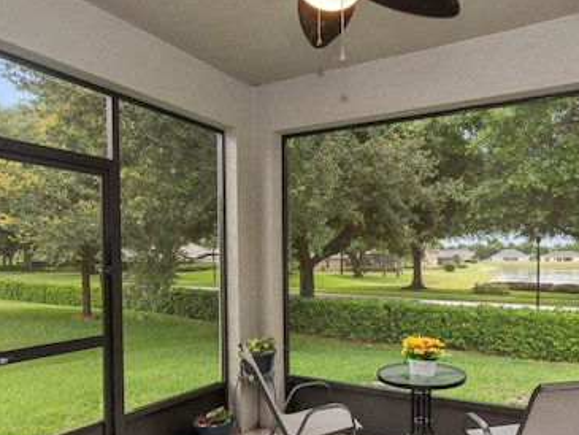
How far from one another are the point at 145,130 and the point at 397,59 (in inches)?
72.4

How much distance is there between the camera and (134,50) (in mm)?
3166

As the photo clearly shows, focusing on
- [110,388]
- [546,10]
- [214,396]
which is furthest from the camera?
[214,396]

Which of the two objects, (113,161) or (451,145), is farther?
(451,145)

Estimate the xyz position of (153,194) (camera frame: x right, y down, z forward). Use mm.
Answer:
(-929, -137, 3469)

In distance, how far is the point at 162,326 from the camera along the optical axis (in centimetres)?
343

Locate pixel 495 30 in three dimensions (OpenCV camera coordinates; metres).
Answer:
(1.32, -1.18, 2.78)

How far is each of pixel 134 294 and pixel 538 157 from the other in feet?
10.5

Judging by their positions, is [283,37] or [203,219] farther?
[203,219]

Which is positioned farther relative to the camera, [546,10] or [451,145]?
[451,145]

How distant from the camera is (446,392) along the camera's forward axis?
10.0ft

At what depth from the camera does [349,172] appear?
431 centimetres

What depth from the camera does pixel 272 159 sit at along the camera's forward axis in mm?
3888

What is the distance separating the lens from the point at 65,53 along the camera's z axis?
282 cm

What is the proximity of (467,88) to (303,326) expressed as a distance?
8.24 feet

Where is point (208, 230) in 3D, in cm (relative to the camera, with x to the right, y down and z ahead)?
(-61, 13, 378)

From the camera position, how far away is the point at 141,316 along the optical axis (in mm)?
3278

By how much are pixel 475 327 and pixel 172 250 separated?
2597 millimetres

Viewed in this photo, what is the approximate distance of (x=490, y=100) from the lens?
2.86 metres

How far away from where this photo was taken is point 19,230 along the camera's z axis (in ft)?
9.18

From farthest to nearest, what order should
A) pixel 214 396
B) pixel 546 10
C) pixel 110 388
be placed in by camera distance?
1. pixel 214 396
2. pixel 110 388
3. pixel 546 10

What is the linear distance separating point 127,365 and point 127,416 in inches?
12.9

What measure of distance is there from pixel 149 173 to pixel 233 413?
1981 millimetres
